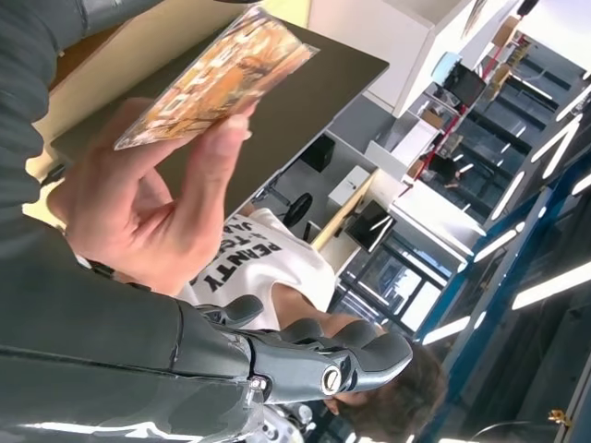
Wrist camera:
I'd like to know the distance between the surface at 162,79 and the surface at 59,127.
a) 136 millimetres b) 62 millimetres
a) 136 millimetres
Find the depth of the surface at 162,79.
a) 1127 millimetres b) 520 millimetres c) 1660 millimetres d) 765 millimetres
b) 520 millimetres
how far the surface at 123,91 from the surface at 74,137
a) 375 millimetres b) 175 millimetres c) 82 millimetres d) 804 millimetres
c) 82 millimetres
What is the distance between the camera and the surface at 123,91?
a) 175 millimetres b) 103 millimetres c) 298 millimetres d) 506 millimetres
d) 506 millimetres
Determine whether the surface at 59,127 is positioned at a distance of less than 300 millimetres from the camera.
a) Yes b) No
b) No
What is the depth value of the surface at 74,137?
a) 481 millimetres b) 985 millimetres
a) 481 millimetres
